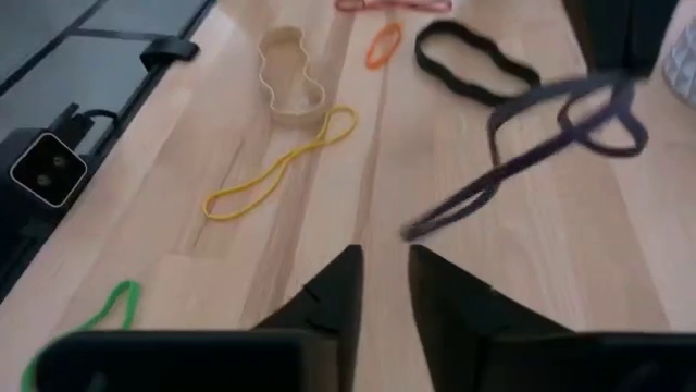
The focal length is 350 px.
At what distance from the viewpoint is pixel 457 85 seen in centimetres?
33.2

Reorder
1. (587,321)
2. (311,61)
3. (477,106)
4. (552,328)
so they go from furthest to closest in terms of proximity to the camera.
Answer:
(311,61), (477,106), (587,321), (552,328)

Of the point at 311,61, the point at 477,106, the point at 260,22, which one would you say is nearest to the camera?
the point at 477,106

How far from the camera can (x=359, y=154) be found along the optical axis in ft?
0.967

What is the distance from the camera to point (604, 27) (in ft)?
0.230

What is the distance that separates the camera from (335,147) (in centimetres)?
29.9

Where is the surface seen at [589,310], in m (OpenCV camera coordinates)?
(0.147, 0.069, 0.217)

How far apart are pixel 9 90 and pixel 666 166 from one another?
239.6cm

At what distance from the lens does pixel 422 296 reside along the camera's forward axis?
0.299 ft

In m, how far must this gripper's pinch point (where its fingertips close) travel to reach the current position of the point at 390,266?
0.132

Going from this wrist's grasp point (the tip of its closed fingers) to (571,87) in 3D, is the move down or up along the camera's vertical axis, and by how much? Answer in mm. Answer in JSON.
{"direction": "up", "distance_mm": 44}

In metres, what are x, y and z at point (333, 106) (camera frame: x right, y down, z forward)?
(-0.017, -0.086, 0.329)

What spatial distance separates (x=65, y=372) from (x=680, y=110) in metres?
0.436

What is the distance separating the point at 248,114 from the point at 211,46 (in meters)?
0.129

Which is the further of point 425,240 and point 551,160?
point 551,160

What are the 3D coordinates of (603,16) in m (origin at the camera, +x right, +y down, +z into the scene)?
(0.050, -0.036, 0.070)

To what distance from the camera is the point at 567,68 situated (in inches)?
13.86

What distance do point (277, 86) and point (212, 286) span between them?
0.205m

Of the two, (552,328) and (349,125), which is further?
(349,125)

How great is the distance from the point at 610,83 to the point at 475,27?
377 millimetres

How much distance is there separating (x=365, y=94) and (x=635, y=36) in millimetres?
282

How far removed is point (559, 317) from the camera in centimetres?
21.6

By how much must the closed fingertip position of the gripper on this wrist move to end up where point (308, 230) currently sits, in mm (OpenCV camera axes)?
(-42, 4, 146)

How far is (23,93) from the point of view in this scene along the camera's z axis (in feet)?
5.459

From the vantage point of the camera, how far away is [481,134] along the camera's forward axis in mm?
304

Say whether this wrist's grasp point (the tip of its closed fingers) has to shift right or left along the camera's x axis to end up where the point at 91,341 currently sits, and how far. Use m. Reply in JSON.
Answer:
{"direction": "left", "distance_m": 0.037}

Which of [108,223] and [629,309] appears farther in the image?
[108,223]
